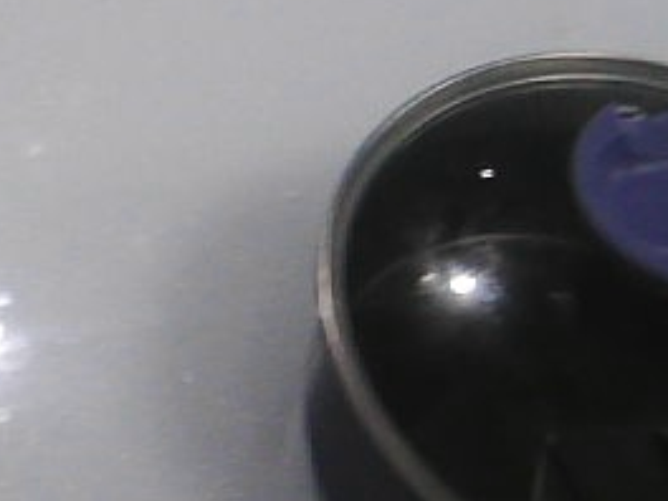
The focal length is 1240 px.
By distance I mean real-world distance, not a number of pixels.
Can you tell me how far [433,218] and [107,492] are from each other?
0.14m

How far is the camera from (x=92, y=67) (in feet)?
1.61

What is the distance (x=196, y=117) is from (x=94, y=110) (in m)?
0.04

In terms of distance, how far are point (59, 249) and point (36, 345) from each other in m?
0.04

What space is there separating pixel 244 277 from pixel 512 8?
179 millimetres

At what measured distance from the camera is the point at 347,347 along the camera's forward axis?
0.33m

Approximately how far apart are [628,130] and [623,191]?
21 mm

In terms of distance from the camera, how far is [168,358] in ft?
1.39

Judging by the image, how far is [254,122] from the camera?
1.593 feet

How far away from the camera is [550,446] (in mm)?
115

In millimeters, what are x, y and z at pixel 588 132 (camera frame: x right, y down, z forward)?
(62, -29, 318)

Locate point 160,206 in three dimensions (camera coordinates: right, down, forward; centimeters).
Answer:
(-6.4, -1.6, 45.8)

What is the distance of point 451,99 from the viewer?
38.9 cm

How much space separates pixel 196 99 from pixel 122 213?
0.06 metres

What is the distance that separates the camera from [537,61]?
39.8 cm

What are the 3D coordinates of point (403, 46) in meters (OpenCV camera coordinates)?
(0.028, -0.084, 0.517)

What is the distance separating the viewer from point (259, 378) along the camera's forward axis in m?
0.42

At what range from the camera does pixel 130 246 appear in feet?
1.46
